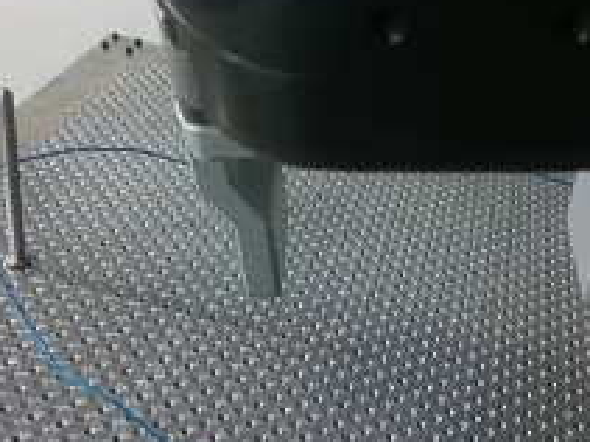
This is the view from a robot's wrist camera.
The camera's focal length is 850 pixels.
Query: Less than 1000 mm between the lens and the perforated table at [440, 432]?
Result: Yes
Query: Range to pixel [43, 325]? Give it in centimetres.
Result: 66.7 cm
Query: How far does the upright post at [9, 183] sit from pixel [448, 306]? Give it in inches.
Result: 14.8 in
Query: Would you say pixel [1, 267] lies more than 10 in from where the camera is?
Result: Yes
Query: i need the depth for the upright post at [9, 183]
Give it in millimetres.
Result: 681 mm
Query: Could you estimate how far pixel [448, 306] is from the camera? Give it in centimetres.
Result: 74.5 cm
